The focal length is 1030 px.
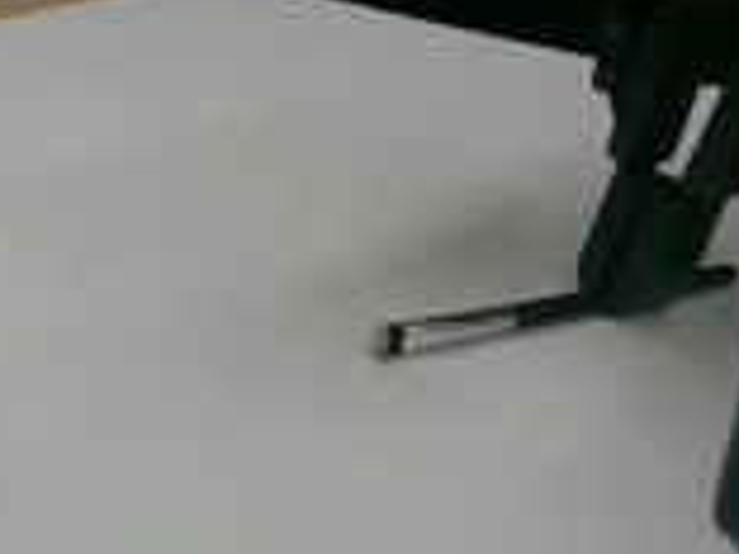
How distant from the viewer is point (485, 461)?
0.841 feet

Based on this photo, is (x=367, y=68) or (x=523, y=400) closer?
(x=523, y=400)

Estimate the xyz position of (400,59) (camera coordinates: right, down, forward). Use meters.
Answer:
(0.013, -0.119, 0.595)

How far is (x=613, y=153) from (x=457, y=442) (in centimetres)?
12.8

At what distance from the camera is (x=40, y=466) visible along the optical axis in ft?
0.72

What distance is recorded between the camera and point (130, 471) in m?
0.22

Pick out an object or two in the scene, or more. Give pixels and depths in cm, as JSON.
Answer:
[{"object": "brush", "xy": [485, 324], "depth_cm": 31.4}]

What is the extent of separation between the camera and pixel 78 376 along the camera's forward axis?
0.837 ft

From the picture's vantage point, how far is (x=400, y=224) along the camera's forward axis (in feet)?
1.25

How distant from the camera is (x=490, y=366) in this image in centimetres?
29.9

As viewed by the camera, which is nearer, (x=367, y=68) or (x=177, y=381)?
(x=177, y=381)

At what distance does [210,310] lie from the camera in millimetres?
299

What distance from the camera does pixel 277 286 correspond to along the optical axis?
319 millimetres

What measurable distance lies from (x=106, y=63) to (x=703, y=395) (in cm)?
33.3

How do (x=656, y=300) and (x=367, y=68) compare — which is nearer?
(x=656, y=300)

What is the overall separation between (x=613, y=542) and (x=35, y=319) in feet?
0.51

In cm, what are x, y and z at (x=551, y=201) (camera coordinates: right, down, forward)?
(6.7, -2.8, 42.8)

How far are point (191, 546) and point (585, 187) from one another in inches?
11.29
